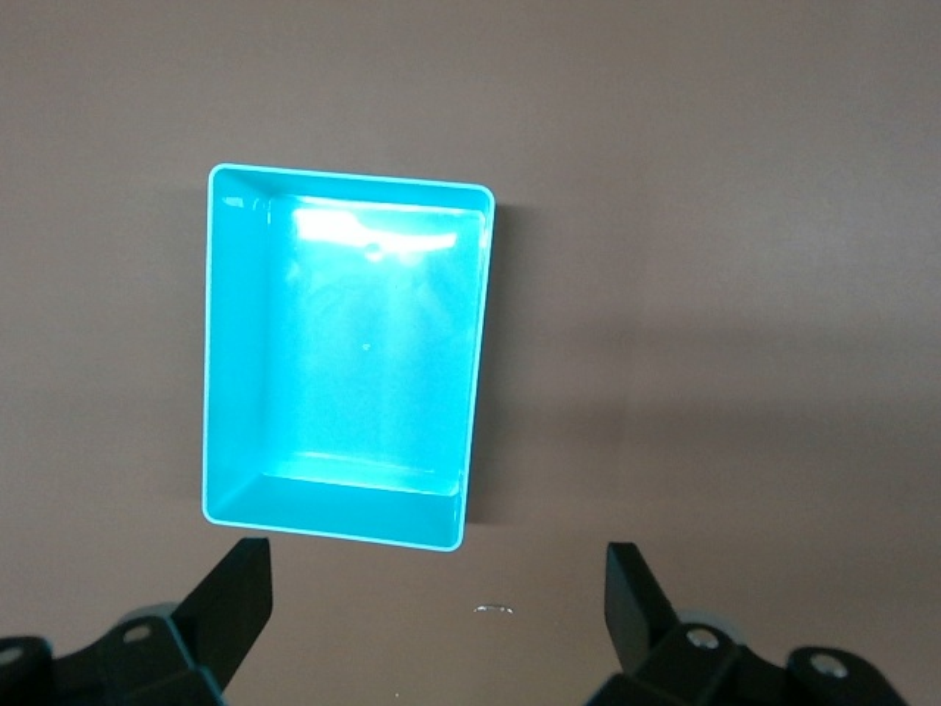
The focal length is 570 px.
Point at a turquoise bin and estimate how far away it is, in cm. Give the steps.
Location: (347, 278)
Opposite edges: (205, 344), (476, 369)
Size in pixels = sqrt((476 - 205)^2 + (369 - 344)^2) = 272 px
Physical size ≈ 25.5 cm
Depth = focal length * physical size / size in pixels = 570 * 25.5 / 272 = 53.4 cm
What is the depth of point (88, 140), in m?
0.574
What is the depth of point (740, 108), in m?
0.538
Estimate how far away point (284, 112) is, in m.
0.560
